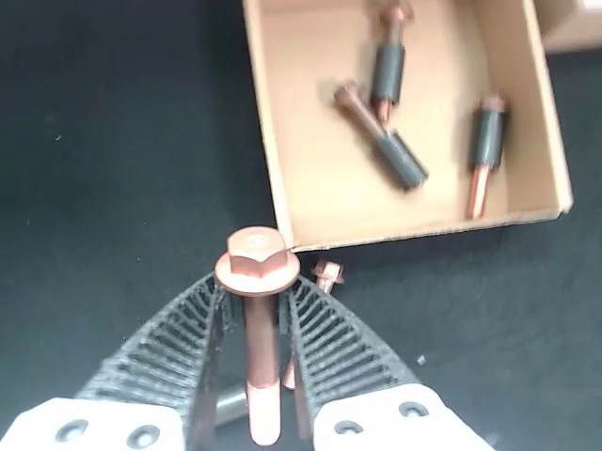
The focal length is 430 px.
Operator: What distance is the copper bolt near (259, 377) from the camera at (millimeters)? Answer in JSON.
Robot: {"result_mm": 142}
Operator: At what distance from the camera does point (17, 191) appear (millimeters)? Answer in JSON.
Robot: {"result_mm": 235}
Operator: Along the viewing direction, how far away is point (571, 236) (millimeters)? Answer in JSON.
Robot: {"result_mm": 255}
Operator: In this picture, how far from the camera is point (259, 195) (millimeters)? Answer in JSON.
Robot: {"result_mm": 247}
Operator: point (267, 245) further than 180 mm from cam
Answer in JSON.
Robot: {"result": false}
Operator: Find the distance between the copper bolt near (259, 377) and point (514, 209). (Unit: millimeters) Answer in JSON.
Robot: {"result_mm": 179}
Operator: How far does point (27, 33) lie from the point of view of this shot (millimeters)? Answer in JSON.
Robot: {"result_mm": 243}
Operator: Tell me how far it is between point (571, 236) and point (419, 111). (Unit: millimeters) Answer in JSON.
Robot: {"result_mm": 117}
